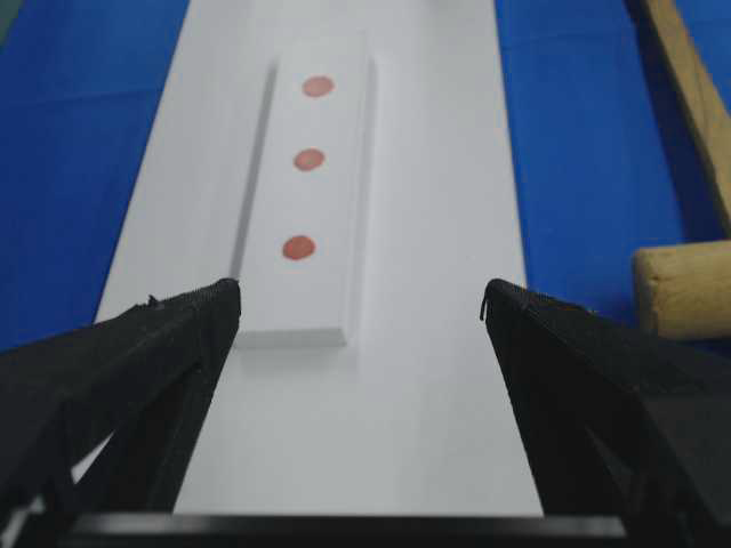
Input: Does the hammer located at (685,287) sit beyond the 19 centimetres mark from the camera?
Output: yes
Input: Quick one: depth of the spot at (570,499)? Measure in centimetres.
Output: 12.3 centimetres
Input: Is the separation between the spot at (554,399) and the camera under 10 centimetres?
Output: no
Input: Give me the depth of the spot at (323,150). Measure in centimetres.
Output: 41.7 centimetres
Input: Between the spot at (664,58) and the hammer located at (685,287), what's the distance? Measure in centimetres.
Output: 19.9 centimetres
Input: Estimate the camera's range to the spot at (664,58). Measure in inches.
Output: 17.5 inches
